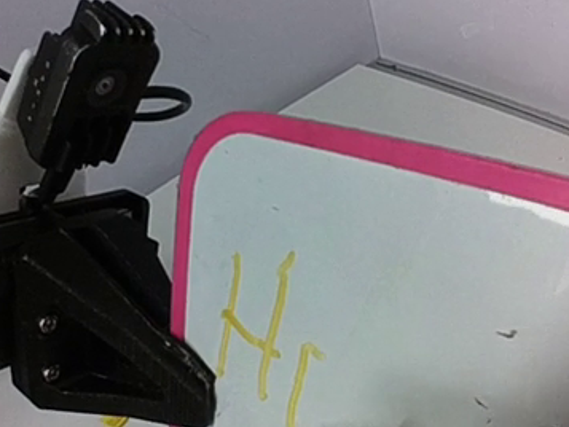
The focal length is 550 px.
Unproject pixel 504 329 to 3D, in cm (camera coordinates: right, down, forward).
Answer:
(4.1, 2.2, 9.6)

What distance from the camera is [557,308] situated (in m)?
0.089

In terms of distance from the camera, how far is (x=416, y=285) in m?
0.108

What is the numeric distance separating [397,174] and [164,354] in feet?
0.300

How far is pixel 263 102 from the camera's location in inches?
26.45

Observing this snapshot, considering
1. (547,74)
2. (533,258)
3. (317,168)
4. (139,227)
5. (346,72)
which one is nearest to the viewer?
(533,258)

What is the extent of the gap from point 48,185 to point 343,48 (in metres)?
0.589

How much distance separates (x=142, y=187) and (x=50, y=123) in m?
0.467

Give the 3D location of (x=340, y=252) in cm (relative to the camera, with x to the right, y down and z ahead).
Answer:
(1.2, 0.9, 11.9)

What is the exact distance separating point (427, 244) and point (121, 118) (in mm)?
118

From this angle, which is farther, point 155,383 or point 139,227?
point 139,227

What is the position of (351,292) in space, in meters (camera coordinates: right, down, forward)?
(0.015, 0.017, 0.119)

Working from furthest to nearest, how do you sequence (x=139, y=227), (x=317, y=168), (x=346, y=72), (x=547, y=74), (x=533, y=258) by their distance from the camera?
(x=346, y=72)
(x=547, y=74)
(x=139, y=227)
(x=317, y=168)
(x=533, y=258)

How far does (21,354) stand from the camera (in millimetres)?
176

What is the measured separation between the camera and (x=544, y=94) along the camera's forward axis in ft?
1.784

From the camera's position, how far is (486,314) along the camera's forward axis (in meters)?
0.099

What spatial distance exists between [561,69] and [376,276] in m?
0.499

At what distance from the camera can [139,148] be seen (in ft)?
1.955

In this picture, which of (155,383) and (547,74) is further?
(547,74)

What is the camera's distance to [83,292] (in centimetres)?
16.3

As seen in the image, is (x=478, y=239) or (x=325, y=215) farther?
(x=325, y=215)

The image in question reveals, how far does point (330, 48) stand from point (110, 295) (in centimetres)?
59.4

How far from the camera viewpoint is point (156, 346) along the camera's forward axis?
15.9cm
